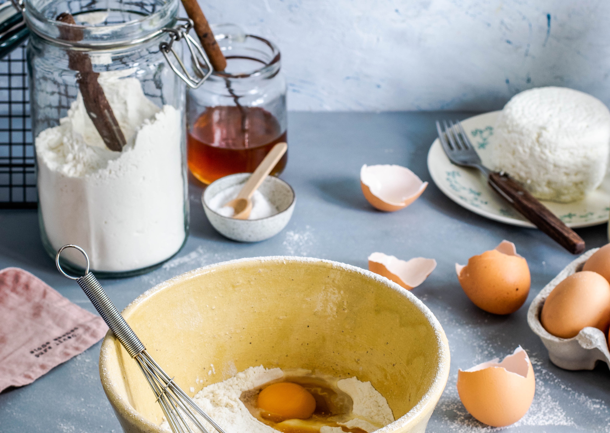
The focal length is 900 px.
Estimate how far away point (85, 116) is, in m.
0.586
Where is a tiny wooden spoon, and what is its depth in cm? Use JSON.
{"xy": [255, 182], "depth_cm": 67.6}
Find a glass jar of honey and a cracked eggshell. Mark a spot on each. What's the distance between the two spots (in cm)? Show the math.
Glass jar of honey: at (238, 109), depth: about 71.0 cm
Cracked eggshell: at (498, 389), depth: about 51.1 cm
Offset in the image plane: about 24.3 cm
Depth offset = 71.0 - 51.1 = 19.9 cm
Total distance = sqrt(offset in the image plane^2 + depth offset^2) = sqrt(24.3^2 + 19.9^2) = 31.4 cm
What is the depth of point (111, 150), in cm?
58.2
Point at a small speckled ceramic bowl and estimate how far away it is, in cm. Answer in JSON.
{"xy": [251, 225], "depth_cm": 64.6}
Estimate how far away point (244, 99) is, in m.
0.705
